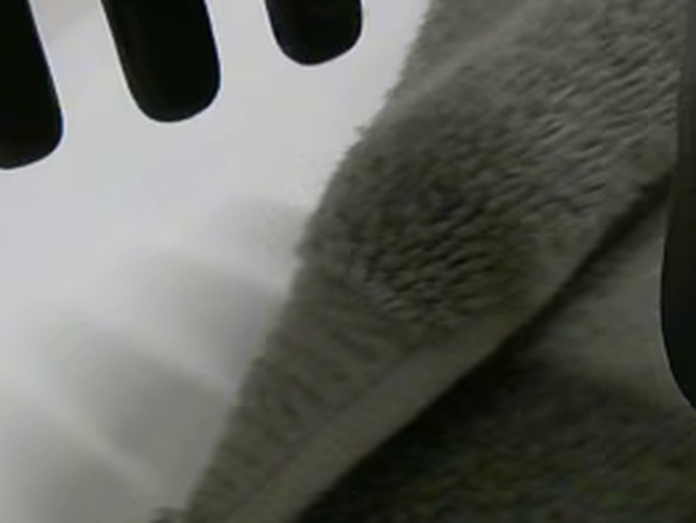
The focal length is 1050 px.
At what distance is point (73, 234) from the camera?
285mm

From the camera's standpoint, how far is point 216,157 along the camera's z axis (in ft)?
0.935

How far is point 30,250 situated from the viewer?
0.288 m

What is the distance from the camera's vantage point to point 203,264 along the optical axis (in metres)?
0.243

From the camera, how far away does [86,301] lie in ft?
0.824

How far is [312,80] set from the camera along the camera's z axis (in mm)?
300

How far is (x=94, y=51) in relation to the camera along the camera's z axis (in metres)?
0.415
